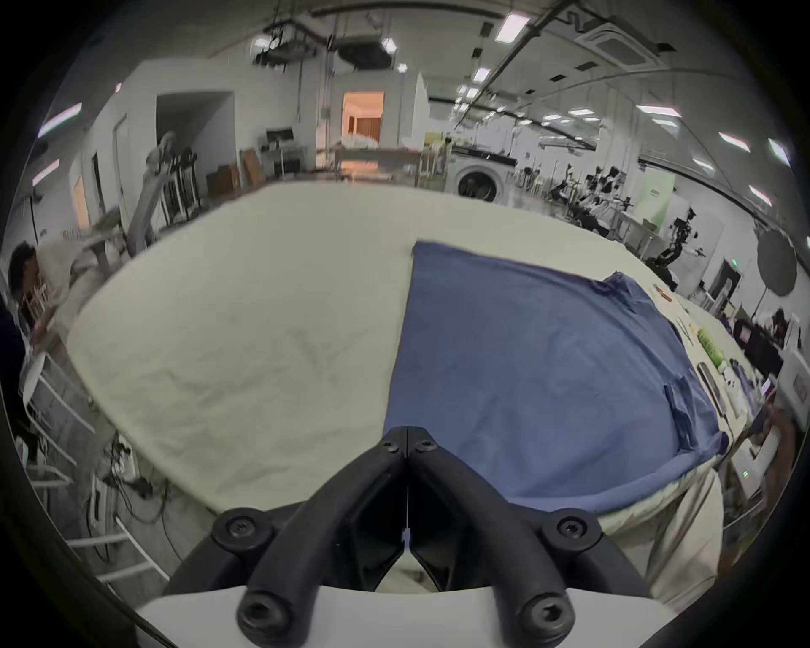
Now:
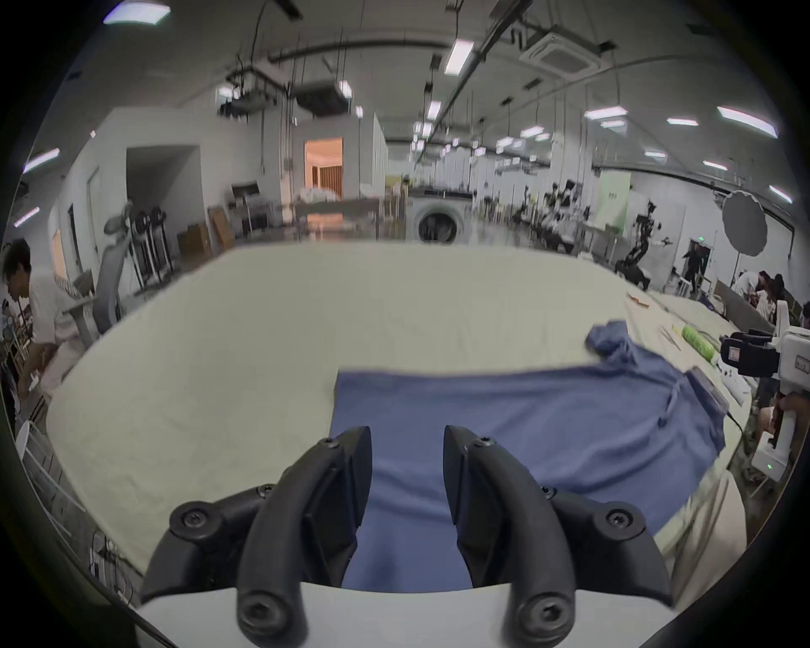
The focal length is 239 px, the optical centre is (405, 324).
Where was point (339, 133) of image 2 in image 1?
[381, 87]
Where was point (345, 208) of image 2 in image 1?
[383, 158]
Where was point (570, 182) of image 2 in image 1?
[614, 169]
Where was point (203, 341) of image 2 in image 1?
[255, 253]
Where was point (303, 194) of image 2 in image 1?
[344, 140]
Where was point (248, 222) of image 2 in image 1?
[280, 165]
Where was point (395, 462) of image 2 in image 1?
[458, 361]
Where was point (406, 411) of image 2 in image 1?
[466, 323]
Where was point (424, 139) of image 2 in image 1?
[468, 102]
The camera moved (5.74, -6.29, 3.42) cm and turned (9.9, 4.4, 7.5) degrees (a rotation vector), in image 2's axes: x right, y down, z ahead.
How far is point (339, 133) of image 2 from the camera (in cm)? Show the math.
Match in image 1: (381, 87)
Lens distortion: too large to triangulate
Depth by eye: about 506.4 cm
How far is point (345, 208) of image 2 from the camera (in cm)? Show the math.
Match in image 1: (383, 158)
Lens distortion: too large to triangulate
Depth by eye: about 186.3 cm
